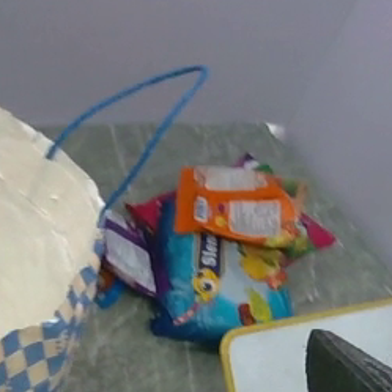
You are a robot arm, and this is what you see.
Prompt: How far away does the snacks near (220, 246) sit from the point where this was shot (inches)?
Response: approx. 28.8 in

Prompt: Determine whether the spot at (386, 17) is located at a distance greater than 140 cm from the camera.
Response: nope

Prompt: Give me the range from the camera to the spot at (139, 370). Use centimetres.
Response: approx. 63.9 cm

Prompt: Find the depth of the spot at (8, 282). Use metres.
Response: approx. 0.469 m

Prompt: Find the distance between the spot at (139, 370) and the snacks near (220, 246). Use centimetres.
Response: approx. 17.9 cm

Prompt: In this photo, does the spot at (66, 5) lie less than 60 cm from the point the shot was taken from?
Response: nope

